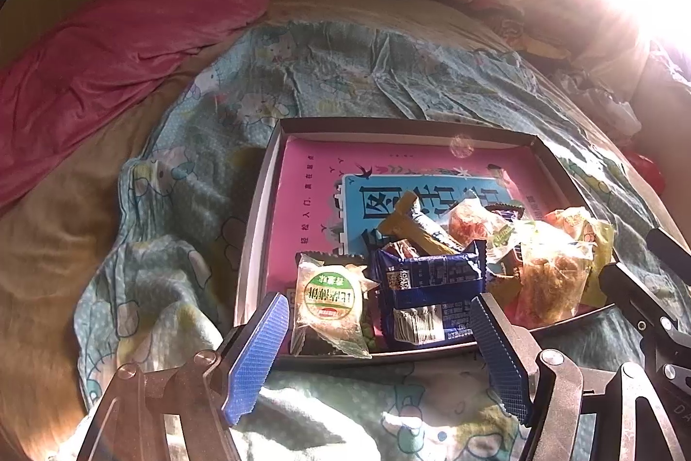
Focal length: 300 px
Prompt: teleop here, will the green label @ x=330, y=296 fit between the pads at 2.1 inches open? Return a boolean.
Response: true

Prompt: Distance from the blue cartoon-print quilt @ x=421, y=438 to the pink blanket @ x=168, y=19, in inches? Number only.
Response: 29.5

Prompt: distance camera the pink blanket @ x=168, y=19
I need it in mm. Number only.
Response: 393

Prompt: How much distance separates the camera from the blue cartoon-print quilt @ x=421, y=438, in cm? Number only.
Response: 13.8

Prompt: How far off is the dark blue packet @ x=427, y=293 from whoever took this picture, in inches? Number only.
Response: 6.4

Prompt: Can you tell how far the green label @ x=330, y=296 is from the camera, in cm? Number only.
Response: 14.7

